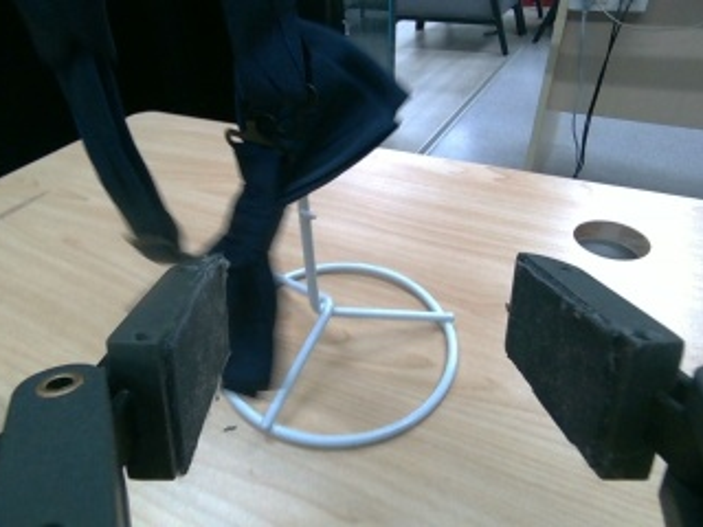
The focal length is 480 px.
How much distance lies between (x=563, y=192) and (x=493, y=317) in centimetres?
17.1

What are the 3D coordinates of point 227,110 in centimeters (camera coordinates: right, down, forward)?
(-38.5, -47.3, 146.2)

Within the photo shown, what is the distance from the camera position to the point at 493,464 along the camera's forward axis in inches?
8.62

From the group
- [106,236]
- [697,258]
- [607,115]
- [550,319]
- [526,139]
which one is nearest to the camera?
[550,319]

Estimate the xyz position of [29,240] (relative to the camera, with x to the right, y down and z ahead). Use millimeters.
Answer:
(-262, -19, 375)

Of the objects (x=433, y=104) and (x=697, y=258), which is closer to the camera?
(x=697, y=258)

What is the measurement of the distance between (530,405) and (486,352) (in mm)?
38

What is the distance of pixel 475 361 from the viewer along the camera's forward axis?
10.48 inches

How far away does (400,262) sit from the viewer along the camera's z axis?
33.6 cm

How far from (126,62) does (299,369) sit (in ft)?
4.347

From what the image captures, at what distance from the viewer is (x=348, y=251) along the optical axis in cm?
34.7

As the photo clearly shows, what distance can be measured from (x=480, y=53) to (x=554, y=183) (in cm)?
284.8

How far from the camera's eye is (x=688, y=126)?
1.249 metres

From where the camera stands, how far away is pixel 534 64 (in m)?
2.710

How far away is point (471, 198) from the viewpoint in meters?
0.400

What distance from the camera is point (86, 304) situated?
0.313 meters

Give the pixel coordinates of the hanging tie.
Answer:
[295, 121]

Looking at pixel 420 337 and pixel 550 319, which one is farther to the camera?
pixel 420 337
